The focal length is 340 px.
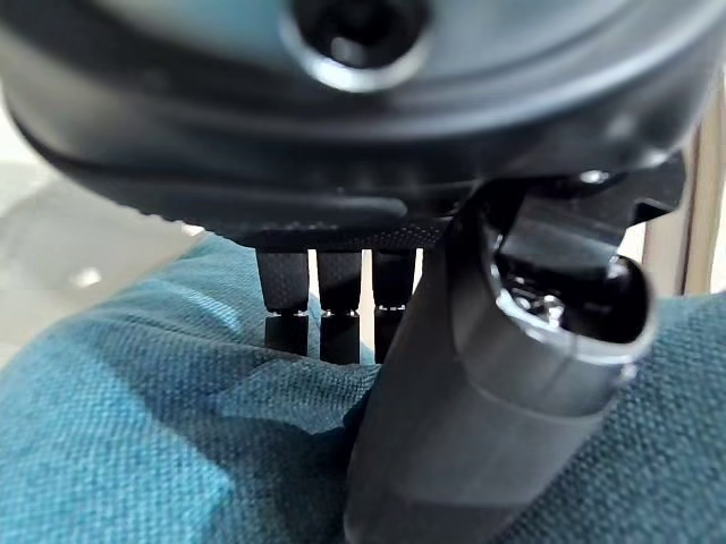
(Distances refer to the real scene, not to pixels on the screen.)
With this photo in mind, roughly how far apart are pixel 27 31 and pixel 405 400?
8.1 cm

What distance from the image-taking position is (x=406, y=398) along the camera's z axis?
7.3 cm

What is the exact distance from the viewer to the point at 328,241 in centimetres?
8.9

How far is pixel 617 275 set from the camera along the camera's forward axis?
6.3 centimetres

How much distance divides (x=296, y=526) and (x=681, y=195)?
10.4cm

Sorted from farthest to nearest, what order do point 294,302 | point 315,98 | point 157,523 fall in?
1. point 294,302
2. point 157,523
3. point 315,98

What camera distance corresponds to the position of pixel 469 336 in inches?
2.35

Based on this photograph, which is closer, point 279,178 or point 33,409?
point 279,178

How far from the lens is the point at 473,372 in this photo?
60 millimetres

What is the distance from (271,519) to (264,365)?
0.034 m

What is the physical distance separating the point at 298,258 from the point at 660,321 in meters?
0.096

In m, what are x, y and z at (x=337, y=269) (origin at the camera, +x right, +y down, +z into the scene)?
(-0.015, -0.006, 0.122)

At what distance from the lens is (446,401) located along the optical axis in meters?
0.065

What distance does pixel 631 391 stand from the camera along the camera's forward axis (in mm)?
66

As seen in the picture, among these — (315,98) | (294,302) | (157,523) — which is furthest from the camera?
(294,302)

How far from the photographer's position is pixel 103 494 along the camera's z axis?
2.96 inches

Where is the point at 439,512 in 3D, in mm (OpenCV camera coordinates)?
(13, 48, 72)

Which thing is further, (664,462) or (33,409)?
(33,409)

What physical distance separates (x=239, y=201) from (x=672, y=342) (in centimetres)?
8.6

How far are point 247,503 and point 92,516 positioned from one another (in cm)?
3.2

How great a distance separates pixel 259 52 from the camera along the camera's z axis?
4.4 centimetres

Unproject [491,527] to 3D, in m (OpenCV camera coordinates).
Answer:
(0.023, 0.050, 0.071)

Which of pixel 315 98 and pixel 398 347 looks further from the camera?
pixel 398 347
